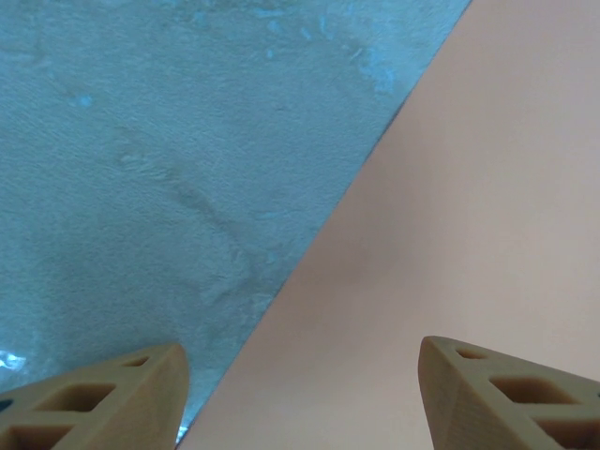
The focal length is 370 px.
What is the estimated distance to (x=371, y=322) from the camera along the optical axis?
0.12 meters

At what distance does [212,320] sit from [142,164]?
1.73 inches

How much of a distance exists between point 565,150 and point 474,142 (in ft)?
0.16

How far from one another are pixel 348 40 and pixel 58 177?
0.09m

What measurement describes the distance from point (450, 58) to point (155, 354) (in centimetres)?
12.4

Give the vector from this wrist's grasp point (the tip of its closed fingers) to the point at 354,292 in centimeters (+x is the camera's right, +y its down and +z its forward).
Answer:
(1.6, -1.4, 2.1)

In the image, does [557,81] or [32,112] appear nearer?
[32,112]

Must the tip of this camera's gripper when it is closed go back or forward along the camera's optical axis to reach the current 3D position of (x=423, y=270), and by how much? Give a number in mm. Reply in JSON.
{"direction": "forward", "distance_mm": 30}

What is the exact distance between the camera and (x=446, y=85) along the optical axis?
0.394ft

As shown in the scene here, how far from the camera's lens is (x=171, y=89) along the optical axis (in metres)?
0.09

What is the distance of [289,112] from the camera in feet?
0.33

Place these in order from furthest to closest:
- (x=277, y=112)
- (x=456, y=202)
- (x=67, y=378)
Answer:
(x=456, y=202) > (x=277, y=112) > (x=67, y=378)

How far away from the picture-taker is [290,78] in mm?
101

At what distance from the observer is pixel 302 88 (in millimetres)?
102

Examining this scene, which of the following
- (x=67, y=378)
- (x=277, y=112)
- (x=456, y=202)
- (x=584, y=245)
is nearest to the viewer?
(x=67, y=378)

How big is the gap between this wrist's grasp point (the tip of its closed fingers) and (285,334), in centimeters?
1.5

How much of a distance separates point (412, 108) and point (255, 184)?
57 mm

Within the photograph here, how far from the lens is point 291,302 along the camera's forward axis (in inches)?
4.17

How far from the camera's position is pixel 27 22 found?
0.257 feet

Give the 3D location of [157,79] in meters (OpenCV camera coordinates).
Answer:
(-0.034, -0.035, 0.089)

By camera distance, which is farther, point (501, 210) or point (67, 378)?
point (501, 210)

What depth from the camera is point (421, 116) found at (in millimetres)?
118

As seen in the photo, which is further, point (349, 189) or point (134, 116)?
point (349, 189)

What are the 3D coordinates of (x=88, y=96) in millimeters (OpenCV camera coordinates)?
(-48, -30, 84)

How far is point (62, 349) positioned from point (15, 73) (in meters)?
0.06

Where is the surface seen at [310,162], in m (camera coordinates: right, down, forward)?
(0.004, -0.018, 0.105)

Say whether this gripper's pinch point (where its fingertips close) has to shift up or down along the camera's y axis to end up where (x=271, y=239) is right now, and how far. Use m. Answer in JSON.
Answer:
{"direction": "up", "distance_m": 0.030}
